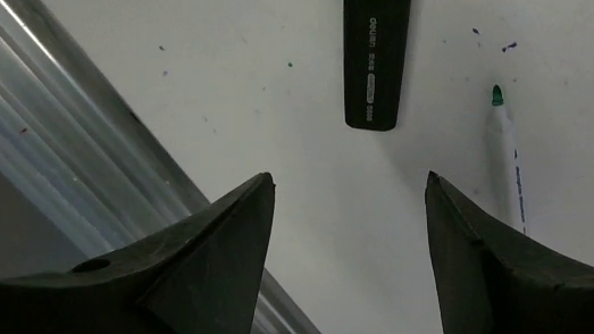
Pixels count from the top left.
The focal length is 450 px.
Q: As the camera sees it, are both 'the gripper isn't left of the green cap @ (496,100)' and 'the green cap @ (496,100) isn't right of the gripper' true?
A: No.
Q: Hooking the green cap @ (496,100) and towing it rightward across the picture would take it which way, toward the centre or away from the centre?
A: Away from the centre.
